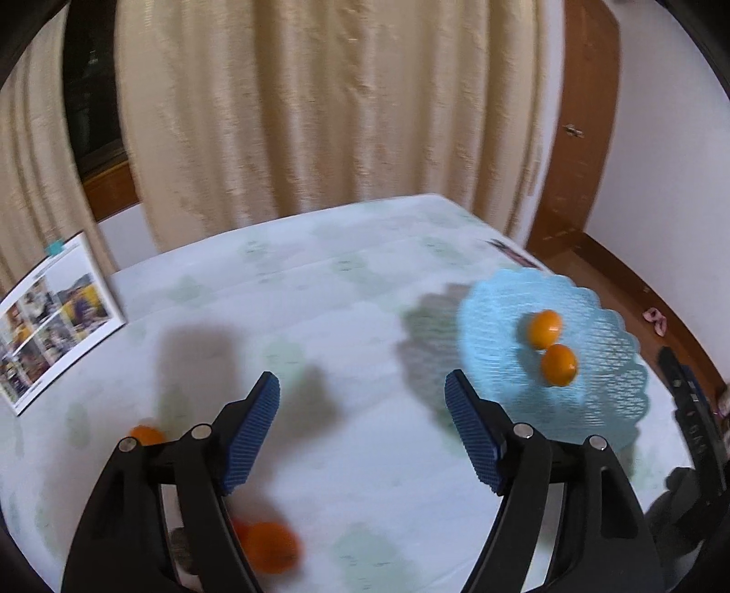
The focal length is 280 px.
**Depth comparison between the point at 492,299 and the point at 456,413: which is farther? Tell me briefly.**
Farther: the point at 492,299

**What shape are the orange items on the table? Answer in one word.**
round

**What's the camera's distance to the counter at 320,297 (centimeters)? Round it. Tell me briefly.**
Maybe 32 centimetres.

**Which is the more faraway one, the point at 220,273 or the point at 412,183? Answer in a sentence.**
The point at 412,183 is further.

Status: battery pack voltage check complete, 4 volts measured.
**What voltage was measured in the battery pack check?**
The battery pack measured 4 volts.

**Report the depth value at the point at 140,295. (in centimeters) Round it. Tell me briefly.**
31 centimetres, roughly.

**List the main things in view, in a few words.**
table, bowl, orange fruits, grippers, curtains, door, photo sheet

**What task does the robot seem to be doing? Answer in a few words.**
putting fruit in a bowl

